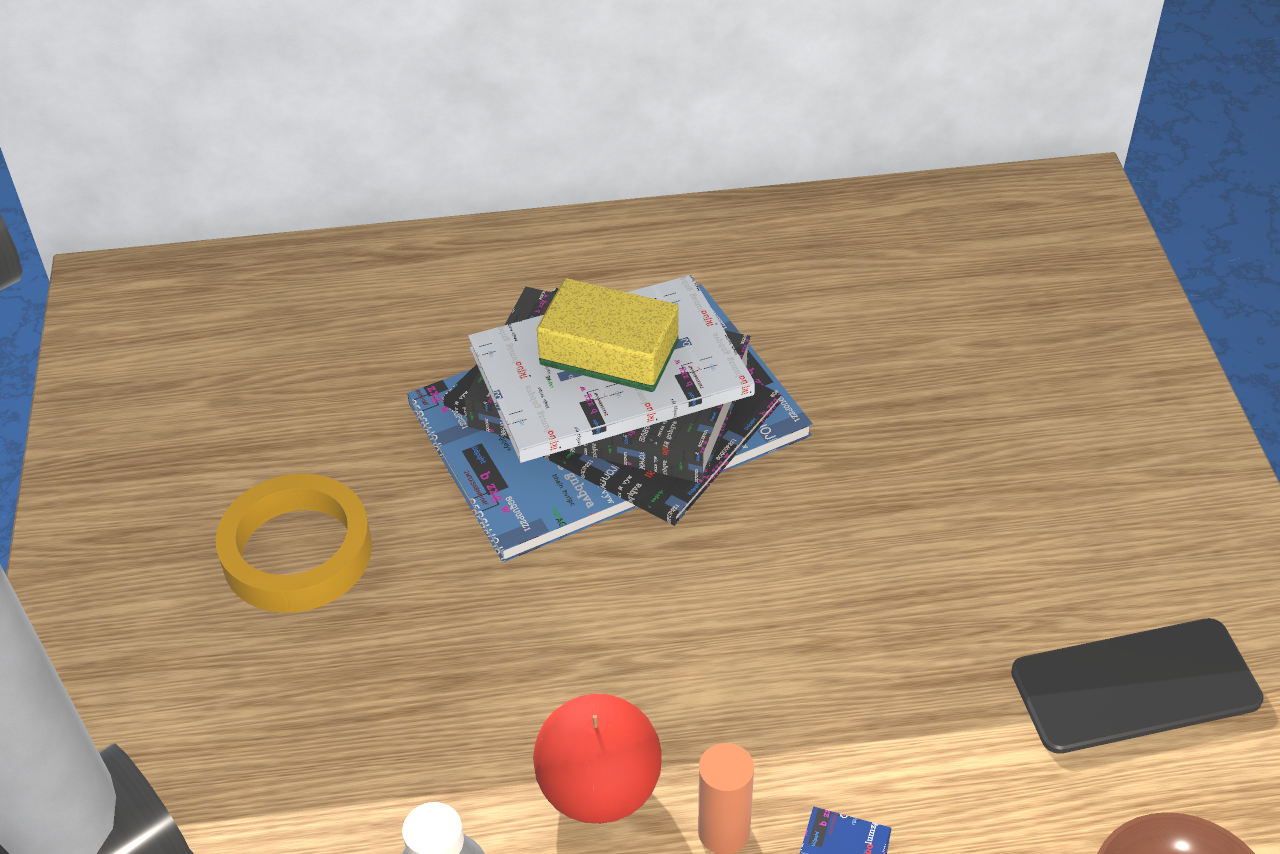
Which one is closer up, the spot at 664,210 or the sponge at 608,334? The sponge at 608,334
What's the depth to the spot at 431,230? 1.422 m
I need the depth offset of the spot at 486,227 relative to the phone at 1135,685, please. 0.320 m
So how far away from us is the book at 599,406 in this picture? 1.196 m
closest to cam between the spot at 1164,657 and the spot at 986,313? The spot at 1164,657
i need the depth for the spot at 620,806 1.015 m
